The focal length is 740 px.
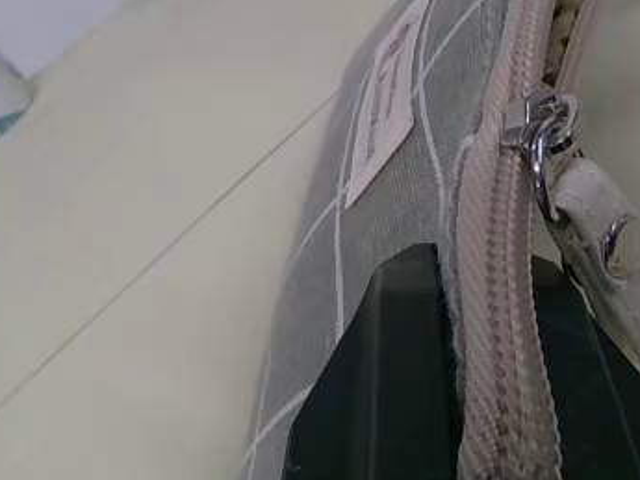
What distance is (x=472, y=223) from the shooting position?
0.240 feet

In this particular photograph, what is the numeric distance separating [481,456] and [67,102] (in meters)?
0.489

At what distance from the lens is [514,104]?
0.082 meters

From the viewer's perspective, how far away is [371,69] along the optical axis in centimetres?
17.7

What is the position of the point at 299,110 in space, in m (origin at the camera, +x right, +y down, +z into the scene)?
(-0.008, -0.055, 0.307)

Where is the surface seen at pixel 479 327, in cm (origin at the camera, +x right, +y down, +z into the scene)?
(1.4, 0.8, 6.6)

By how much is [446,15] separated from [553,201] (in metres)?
0.071

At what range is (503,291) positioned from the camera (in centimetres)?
6.7

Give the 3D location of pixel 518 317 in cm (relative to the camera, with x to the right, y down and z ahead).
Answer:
(1.8, 0.7, 6.6)

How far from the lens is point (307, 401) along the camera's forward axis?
0.068 meters

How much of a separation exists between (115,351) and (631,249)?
205 mm

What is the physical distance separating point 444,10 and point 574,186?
72 millimetres

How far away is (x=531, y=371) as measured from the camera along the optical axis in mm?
63

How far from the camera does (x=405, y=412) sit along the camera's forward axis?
63 mm

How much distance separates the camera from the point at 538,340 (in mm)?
65

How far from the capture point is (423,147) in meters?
0.123
